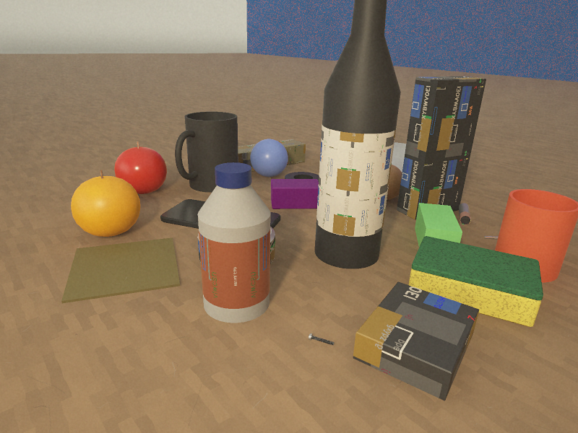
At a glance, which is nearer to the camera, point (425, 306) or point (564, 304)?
point (425, 306)

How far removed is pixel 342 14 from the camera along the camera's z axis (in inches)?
163.01

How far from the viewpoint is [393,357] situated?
305mm

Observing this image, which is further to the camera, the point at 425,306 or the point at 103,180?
the point at 103,180

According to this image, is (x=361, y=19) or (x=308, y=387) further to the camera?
(x=361, y=19)

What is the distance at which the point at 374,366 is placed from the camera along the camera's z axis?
0.318m

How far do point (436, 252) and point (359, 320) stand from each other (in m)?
0.114

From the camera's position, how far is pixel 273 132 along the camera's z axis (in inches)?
42.63

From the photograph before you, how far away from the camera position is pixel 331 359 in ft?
1.077

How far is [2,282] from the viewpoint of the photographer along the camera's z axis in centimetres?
41.3

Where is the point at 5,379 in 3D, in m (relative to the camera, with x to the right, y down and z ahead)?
(-0.205, 0.119, 0.299)

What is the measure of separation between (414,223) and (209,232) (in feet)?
1.107

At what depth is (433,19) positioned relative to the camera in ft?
11.292

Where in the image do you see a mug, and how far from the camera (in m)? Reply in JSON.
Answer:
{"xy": [538, 228], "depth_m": 0.421}

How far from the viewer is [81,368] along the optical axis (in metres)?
0.312

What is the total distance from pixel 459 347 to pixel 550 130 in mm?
1169

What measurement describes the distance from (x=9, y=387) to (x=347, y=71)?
37.3cm

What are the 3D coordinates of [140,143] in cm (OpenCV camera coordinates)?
(-33.5, -16.4, 93.4)
